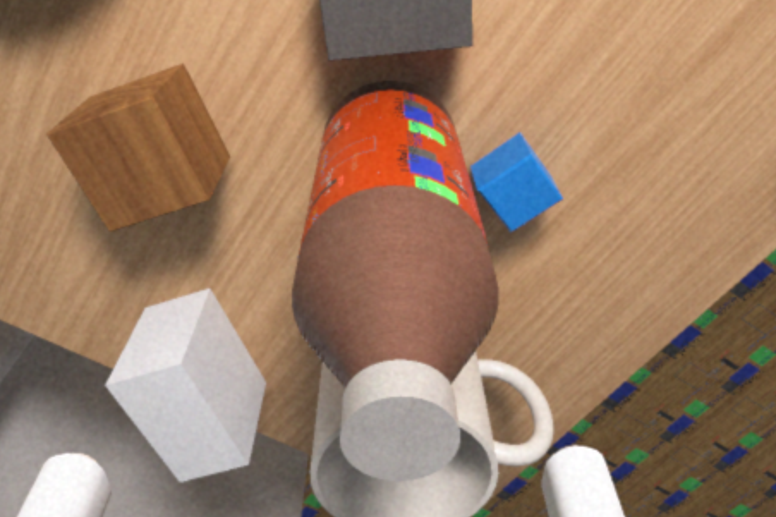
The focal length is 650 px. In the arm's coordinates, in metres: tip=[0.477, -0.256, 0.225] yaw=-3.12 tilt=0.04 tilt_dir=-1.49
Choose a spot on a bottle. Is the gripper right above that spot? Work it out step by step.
Bottle: pixel (394, 277)
Where the gripper would land: (361, 62)
Error right in the image ≈ 0.013 m
Error up in the image ≈ -0.018 m
Image right, in the arm's axes = (cos(yaw), sin(yaw)) = (cos(-3.12), sin(-3.12)) = (-1.000, -0.022)
Image up, in the arm's axes = (-sin(yaw), cos(yaw)) = (0.022, -1.000)
Move = error right × image right + error up × image up = 0.013 × (-1.000, -0.022) + (-0.018) × (0.022, -1.000) = (-0.013, 0.018) m
Goal = tip + move = (0.477, -0.256) + (-0.013, 0.018) = (0.464, -0.238) m
Length of the move = √((-0.013)² + 0.018²) = 0.022 m
Lined up (within 0.02 m)? 0.022 ≥ 0.02, so no
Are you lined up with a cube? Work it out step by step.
Cube: pixel (515, 182)
Where the gripper would land: (361, 62)
Error right in the image ≈ 0.072 m
Error up in the image ≈ -0.048 m
Image right, in the arm's axes = (cos(yaw), sin(yaw)) = (cos(-3.12), sin(-3.12)) = (-1.000, -0.022)
Image up, in the arm's axes = (-sin(yaw), cos(yaw)) = (0.022, -1.000)
Move = error right × image right + error up × image up = 0.072 × (-1.000, -0.022) + (-0.048) × (0.022, -1.000) = (-0.073, 0.046) m
Goal = tip + move = (0.477, -0.256) + (-0.073, 0.046) = (0.404, -0.210) m
Length of the move = √((-0.073)² + 0.046²) = 0.086 m
Lined up (within 0.02 m)? 0.086 ≥ 0.02, so no
